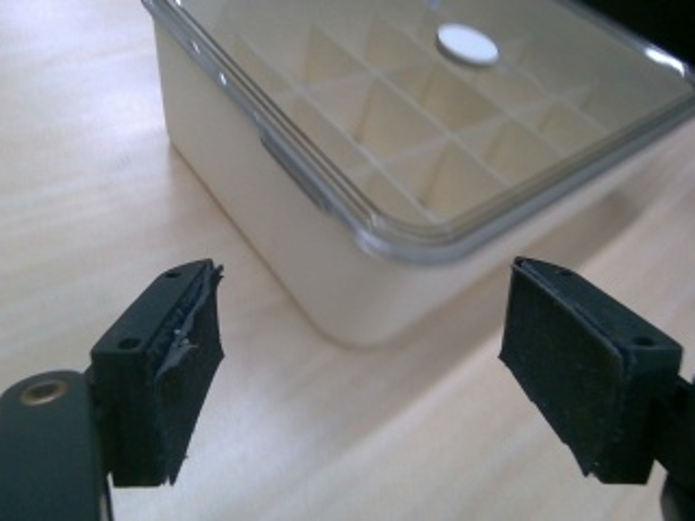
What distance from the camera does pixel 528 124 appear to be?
0.946ft

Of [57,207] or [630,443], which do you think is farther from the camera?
[57,207]

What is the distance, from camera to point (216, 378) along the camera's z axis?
0.640ft

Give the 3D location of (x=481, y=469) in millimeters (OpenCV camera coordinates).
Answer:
(56, 88, 202)

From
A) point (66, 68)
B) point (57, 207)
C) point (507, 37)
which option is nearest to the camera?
point (57, 207)

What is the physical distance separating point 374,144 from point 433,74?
65mm

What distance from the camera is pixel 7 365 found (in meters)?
0.176

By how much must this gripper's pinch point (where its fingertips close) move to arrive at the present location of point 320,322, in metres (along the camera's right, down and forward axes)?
(-0.015, 0.020, 0.099)

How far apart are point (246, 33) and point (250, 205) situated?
0.122 m

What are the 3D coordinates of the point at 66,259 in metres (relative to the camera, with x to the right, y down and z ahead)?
(-0.130, 0.000, 0.209)

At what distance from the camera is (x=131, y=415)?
0.219ft

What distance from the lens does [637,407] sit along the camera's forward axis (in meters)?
0.071

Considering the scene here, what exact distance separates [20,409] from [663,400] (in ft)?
0.293

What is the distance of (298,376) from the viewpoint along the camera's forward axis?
0.205m

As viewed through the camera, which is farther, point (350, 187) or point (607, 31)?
point (607, 31)

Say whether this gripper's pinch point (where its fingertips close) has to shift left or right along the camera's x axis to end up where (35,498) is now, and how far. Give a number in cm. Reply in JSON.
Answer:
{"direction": "left", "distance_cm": 3.5}

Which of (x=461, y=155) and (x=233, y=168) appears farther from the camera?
(x=461, y=155)

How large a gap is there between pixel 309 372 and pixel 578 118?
240 millimetres

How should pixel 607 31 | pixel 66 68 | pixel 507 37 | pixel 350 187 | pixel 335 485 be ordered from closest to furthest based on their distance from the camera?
pixel 350 187
pixel 335 485
pixel 66 68
pixel 607 31
pixel 507 37

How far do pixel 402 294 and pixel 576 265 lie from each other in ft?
0.548

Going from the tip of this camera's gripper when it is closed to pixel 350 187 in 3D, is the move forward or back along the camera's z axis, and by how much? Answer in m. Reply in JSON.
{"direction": "forward", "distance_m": 0.046}

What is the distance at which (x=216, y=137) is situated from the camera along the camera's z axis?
21.7 centimetres

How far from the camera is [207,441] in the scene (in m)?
0.179

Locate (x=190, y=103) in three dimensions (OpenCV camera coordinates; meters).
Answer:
(-0.077, -0.077, 0.225)

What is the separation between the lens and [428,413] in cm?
21.1

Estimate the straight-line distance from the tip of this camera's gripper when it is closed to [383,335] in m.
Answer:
0.107

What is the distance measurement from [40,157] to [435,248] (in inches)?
8.56
